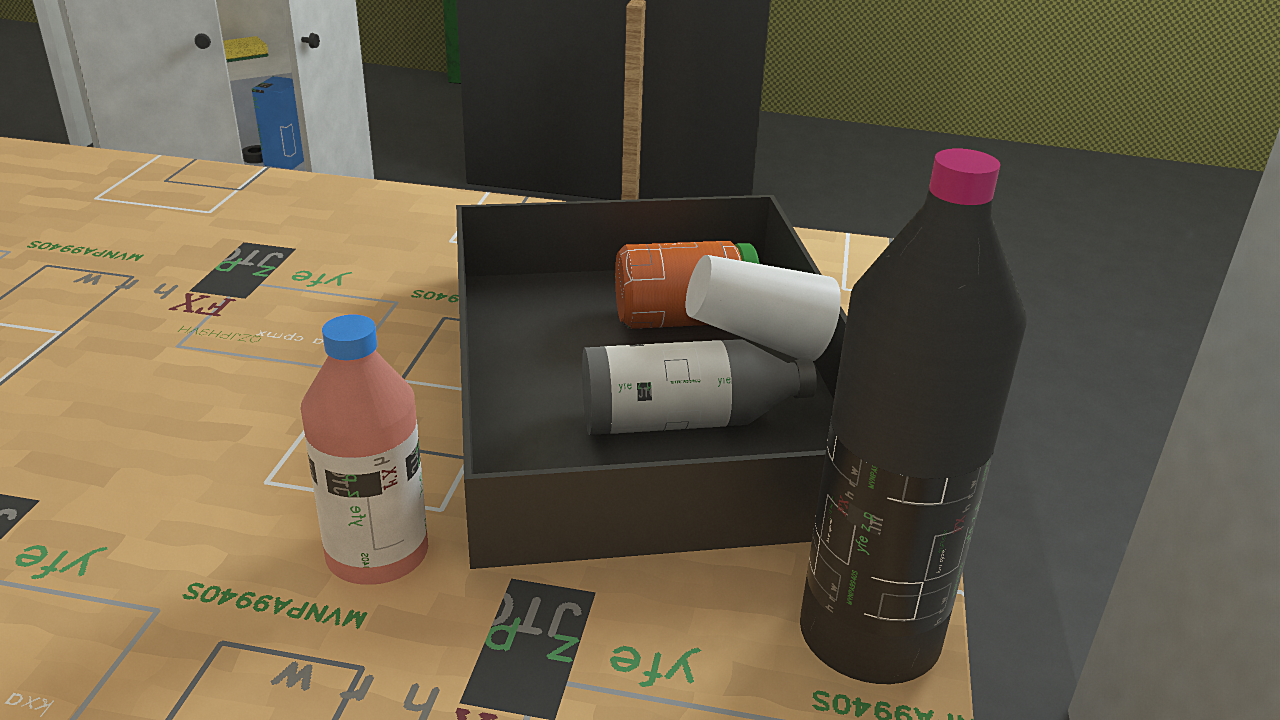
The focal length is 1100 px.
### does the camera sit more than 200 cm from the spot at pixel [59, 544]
Nope.

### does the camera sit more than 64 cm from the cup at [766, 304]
Yep.

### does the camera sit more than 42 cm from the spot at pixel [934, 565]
Yep.

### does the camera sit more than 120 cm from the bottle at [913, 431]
Nope.

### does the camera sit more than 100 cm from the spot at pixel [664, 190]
Yep.

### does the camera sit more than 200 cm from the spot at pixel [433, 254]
Nope.

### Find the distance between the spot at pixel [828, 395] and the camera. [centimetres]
89.7 cm.

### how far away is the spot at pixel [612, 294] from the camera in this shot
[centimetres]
102.6 cm.

